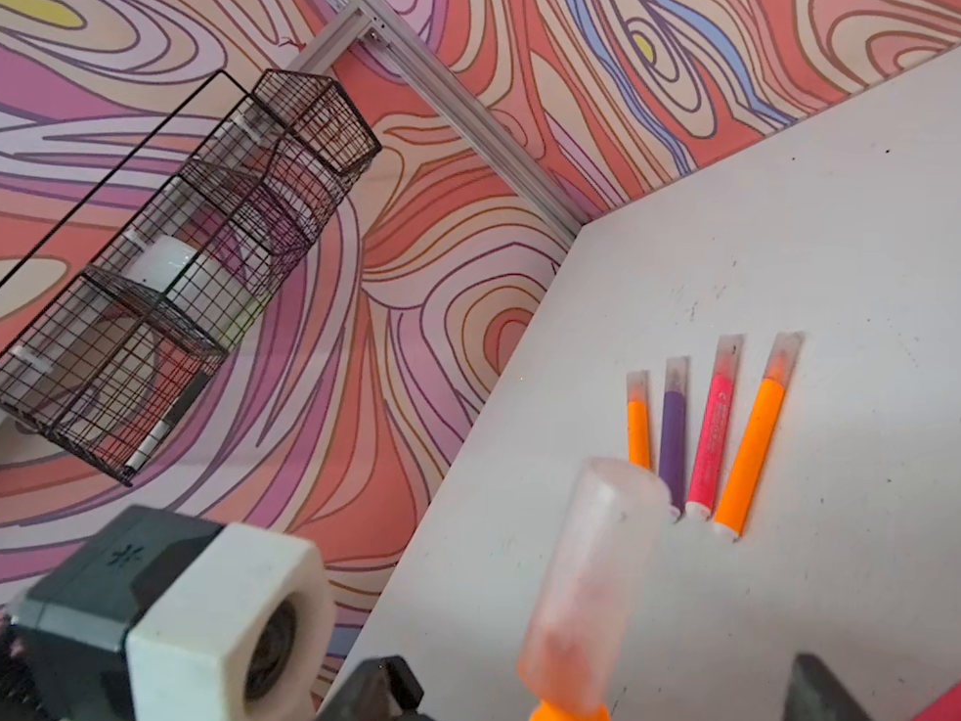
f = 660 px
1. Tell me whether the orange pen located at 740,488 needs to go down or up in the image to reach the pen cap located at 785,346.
Up.
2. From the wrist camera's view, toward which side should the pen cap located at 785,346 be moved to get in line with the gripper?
Left.
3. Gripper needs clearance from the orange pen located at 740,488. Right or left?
Left.
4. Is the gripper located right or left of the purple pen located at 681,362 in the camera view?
Left.
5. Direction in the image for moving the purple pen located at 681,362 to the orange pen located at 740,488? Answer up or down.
Down.
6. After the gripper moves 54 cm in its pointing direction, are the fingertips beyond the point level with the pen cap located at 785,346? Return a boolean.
True
